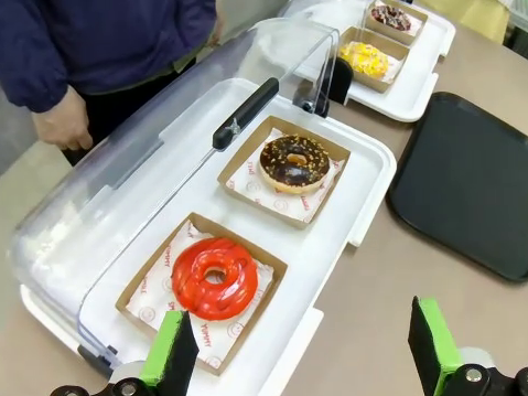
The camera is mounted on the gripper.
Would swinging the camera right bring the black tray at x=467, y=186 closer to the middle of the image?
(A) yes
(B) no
A
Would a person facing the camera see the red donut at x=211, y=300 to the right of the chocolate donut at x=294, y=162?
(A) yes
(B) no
A
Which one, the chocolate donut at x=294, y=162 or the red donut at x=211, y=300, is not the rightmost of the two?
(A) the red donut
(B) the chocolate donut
A
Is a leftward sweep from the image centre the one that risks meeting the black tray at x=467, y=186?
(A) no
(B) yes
A
